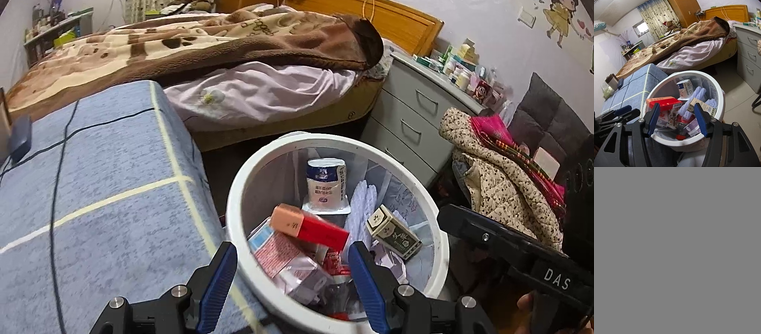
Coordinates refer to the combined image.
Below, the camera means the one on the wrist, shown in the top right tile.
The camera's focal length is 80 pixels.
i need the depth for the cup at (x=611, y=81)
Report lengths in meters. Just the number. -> 0.469
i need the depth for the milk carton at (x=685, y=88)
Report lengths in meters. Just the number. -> 0.257
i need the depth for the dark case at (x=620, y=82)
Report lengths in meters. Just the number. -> 0.519
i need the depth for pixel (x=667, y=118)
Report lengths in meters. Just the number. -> 0.217
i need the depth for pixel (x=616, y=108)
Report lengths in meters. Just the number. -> 0.324
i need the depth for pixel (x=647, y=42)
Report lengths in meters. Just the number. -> 2.398
